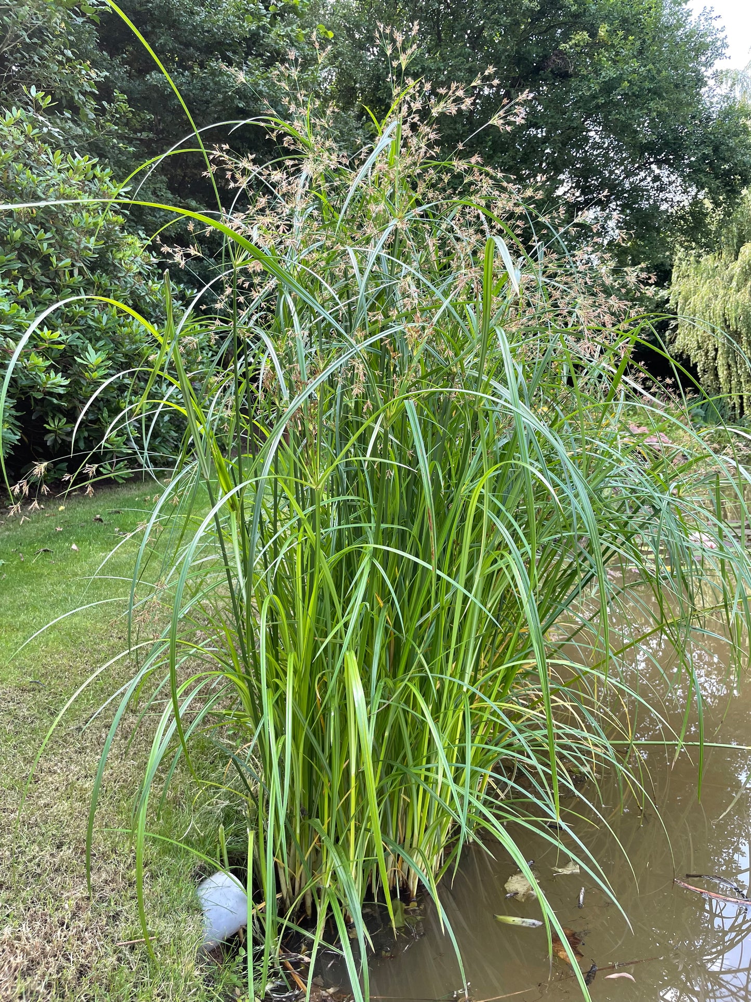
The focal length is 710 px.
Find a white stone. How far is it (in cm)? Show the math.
Pixel: (221, 908)
Edges: (214, 946), (224, 873)
Size in pixels = √((224 − 214)² + (946 − 873)²) = 74 px
Physical size ≈ 12.5 cm
Distance from the camera = focal length × physical size ÷ size in pixels = 710 × 12.5 ÷ 74 = 119.9 cm
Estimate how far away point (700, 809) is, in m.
1.584
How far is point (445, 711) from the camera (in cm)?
115.7
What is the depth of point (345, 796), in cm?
110.6
